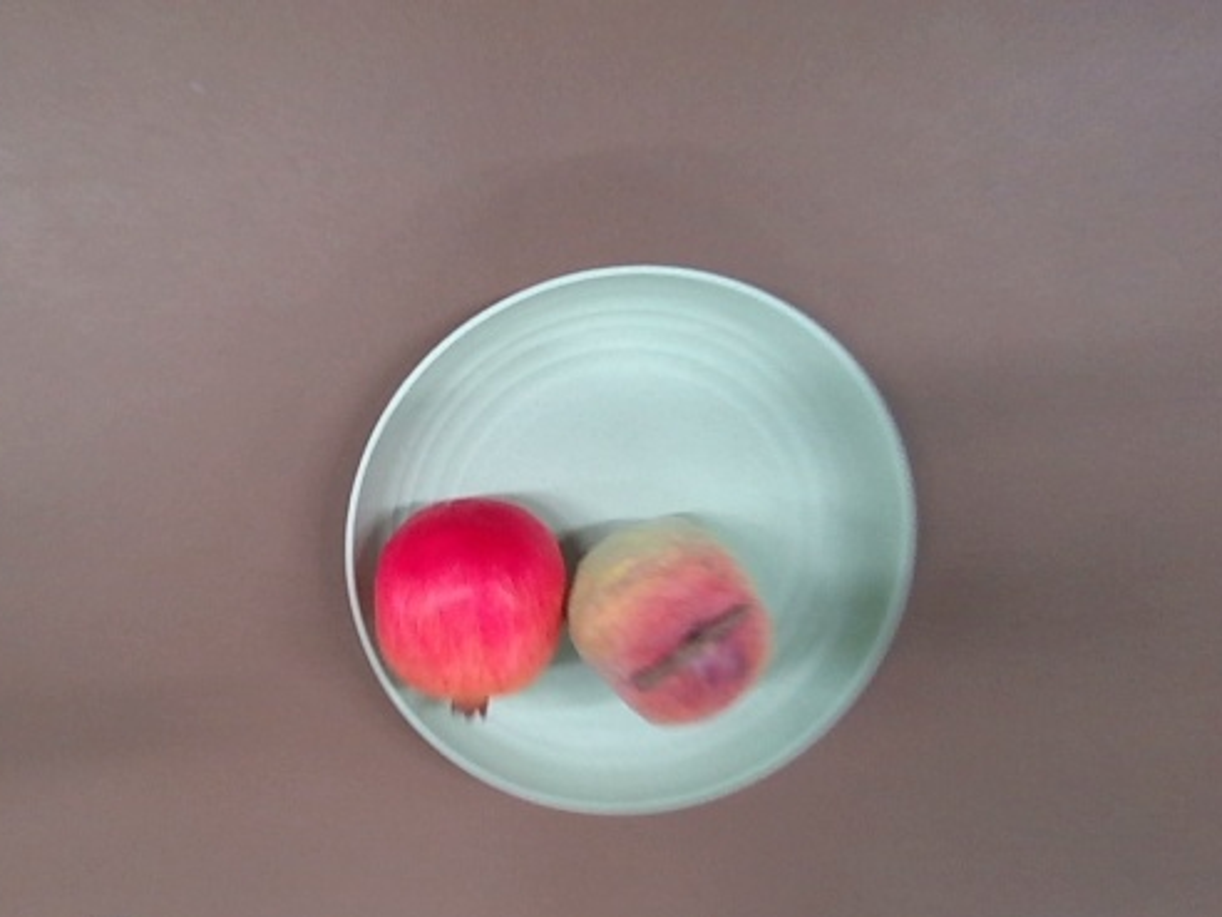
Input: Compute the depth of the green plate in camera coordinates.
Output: 38.8 centimetres.
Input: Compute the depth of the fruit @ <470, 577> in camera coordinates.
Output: 34.8 centimetres.
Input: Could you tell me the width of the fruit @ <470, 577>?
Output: 7.0 centimetres.
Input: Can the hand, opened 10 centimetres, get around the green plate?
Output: No.
